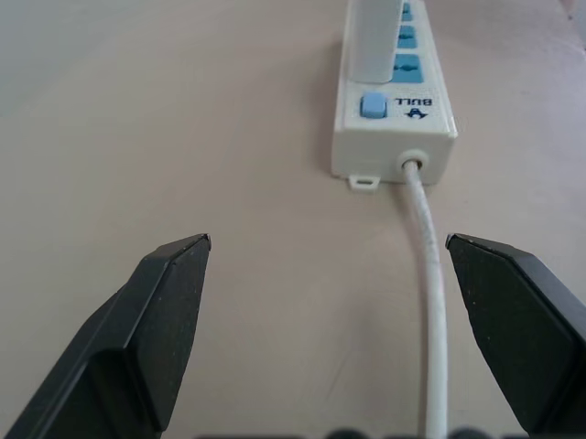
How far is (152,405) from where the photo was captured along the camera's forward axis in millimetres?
65

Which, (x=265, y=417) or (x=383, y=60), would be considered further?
(x=383, y=60)

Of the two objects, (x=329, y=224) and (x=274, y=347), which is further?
(x=329, y=224)

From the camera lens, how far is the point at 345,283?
0.157m

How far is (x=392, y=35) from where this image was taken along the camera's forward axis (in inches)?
6.95

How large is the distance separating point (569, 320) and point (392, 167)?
0.131m

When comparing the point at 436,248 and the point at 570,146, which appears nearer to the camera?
the point at 436,248

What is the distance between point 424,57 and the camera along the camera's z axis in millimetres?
209

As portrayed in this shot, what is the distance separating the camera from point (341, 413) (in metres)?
0.126

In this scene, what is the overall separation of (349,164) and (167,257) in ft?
0.420

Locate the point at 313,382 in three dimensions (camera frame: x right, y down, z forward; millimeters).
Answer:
(7, 59, 132)

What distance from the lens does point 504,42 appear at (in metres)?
0.290

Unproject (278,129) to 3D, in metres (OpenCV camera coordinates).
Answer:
(-0.009, -0.058, 0.228)

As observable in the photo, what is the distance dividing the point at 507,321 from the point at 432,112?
12.7 cm

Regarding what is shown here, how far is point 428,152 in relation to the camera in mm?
174

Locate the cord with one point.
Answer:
(428, 274)

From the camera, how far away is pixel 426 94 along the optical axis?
0.608ft

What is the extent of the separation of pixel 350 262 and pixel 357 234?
0.055ft
